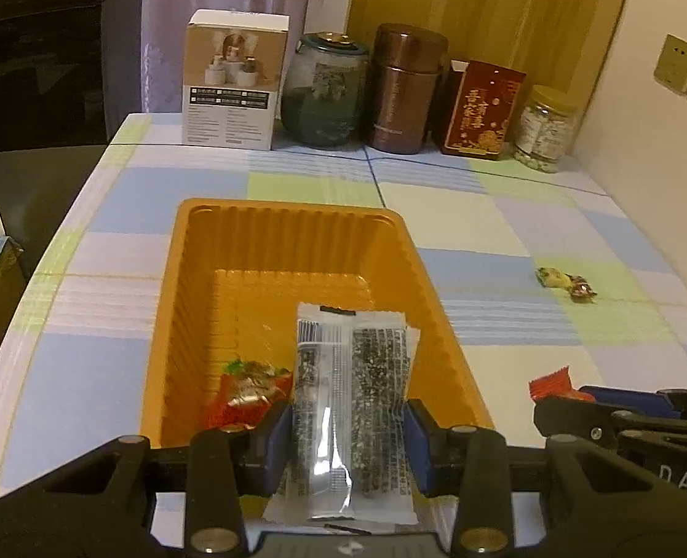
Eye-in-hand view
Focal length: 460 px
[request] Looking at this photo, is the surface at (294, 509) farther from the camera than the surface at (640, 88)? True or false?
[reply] False
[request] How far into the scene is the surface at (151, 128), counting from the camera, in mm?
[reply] About 649 mm
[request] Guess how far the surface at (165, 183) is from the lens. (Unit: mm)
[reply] About 540 mm
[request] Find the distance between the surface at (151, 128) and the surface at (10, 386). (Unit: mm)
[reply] About 483 mm
